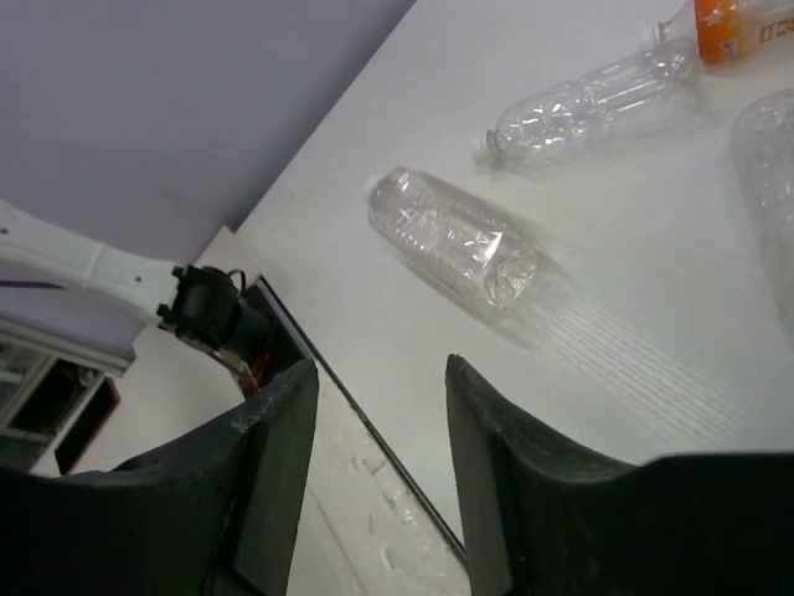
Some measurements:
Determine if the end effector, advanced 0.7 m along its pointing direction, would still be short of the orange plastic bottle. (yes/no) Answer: No.
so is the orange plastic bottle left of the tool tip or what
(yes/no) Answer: No.
